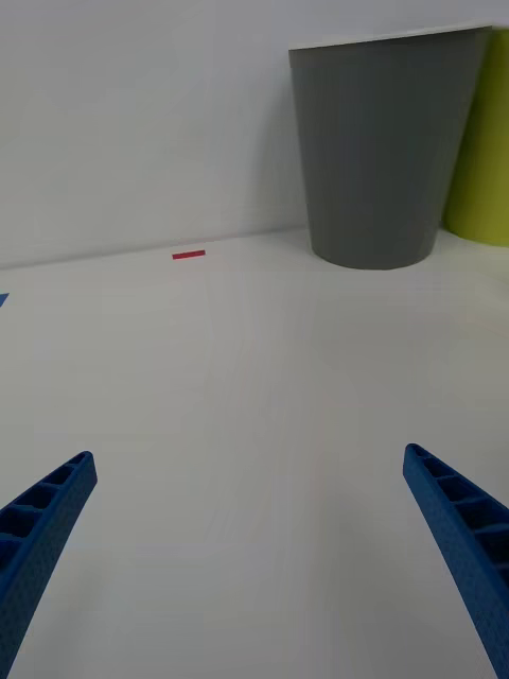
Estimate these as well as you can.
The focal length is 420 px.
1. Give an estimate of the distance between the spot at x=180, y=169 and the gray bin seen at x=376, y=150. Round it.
27 cm.
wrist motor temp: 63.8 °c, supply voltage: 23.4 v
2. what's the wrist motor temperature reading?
the wrist motor is at 63.8 °c.
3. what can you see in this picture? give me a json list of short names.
["gray tapered container", "yellow-green container", "red strip", "small blue piece at the left edge", "white surface", "white wall", "blue gripper fingers"]
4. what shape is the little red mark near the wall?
it's a thin rectangle, like a short strip.
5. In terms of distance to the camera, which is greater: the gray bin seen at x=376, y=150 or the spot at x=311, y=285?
The spot at x=311, y=285.
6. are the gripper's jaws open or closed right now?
they're open, with a wide gap between them.
